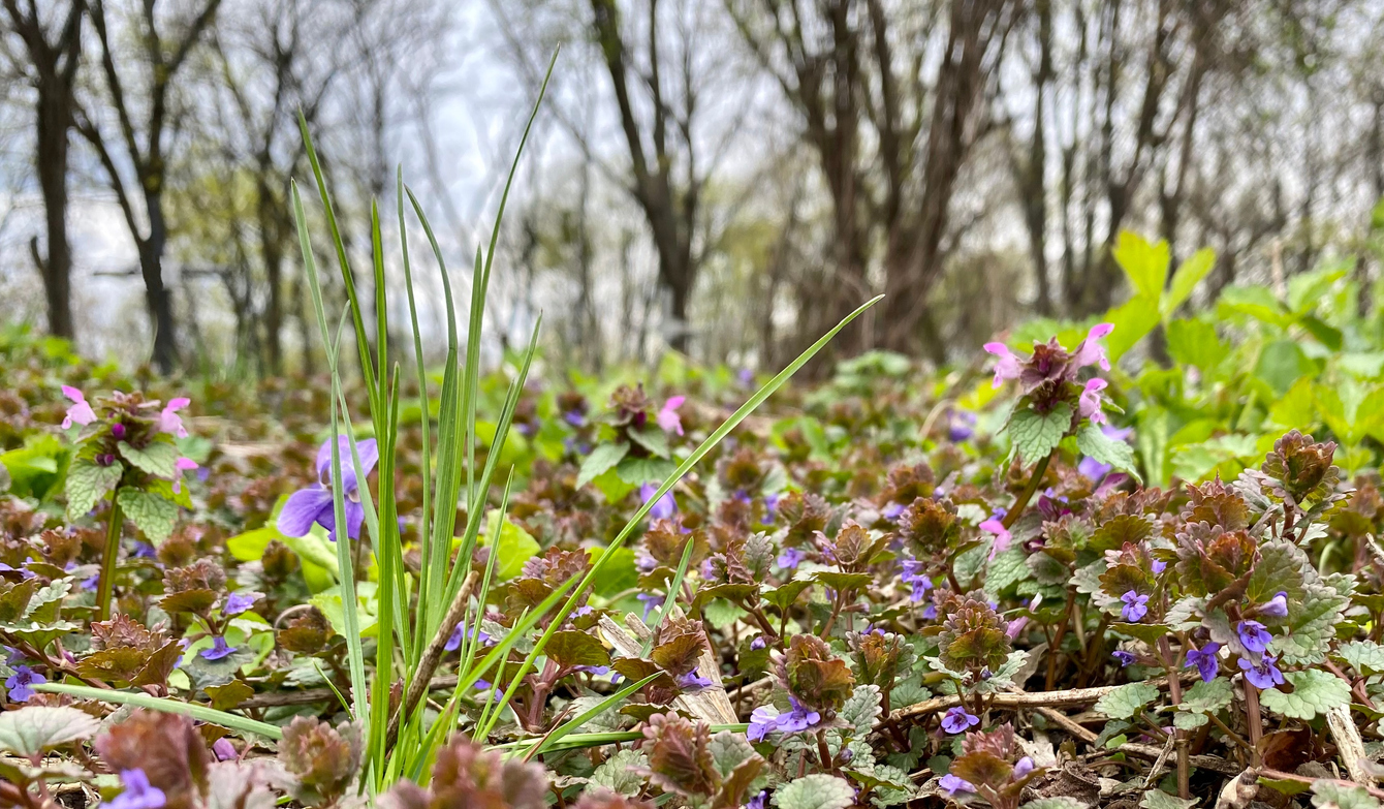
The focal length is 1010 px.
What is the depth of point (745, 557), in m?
0.239
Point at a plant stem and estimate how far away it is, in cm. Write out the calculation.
Pixel: (109, 560)
Endpoints: (101, 619), (118, 487)
Span in pixels = sqrt((118 - 101)^2 + (619 - 487)^2) = 133 px
Physical span ≈ 3.5 cm
Distance from the camera = focal length * physical span / span in pixels = 1010 * 3.5 / 133 = 26.6 cm
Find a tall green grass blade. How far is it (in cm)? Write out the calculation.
Pixel: (166, 708)
Endpoints: (33, 686), (283, 733)
Span in pixels = sqrt((283 - 33)^2 + (733 - 686)^2) = 254 px
Physical span ≈ 4.4 cm
Distance from the camera = focal length * physical span / span in pixels = 1010 * 4.4 / 254 = 17.5 cm
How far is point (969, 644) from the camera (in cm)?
20.3
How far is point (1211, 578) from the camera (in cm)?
18.2
